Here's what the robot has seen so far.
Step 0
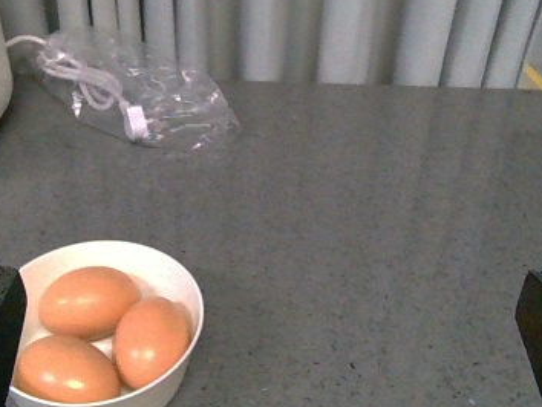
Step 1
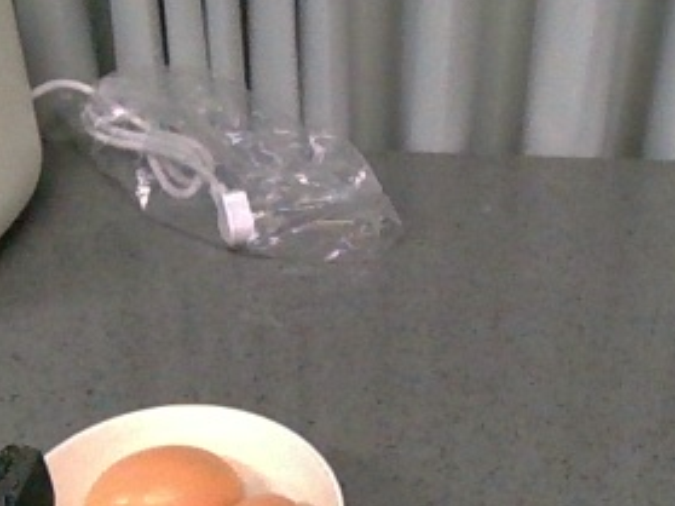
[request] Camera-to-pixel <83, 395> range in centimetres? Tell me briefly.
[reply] Looks like 46.8 centimetres.
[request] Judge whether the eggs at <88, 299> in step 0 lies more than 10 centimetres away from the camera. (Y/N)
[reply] Y
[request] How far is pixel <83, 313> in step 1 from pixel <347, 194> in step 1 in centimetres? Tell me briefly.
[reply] About 17.4 centimetres, straight-line.
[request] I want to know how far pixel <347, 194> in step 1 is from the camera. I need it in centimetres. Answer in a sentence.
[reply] The depth is 59.8 centimetres.
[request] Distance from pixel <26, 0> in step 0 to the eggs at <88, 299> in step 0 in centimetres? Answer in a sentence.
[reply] I'd say 45.1 centimetres.
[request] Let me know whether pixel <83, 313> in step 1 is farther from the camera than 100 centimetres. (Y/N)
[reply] N
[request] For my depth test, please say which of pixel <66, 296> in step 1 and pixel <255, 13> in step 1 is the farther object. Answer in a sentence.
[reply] That would be pixel <255, 13> in step 1.
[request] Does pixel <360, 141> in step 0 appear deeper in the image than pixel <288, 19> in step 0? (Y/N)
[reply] N
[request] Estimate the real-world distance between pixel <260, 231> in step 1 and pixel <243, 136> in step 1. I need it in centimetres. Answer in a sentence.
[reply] I'd say 7.8 centimetres.
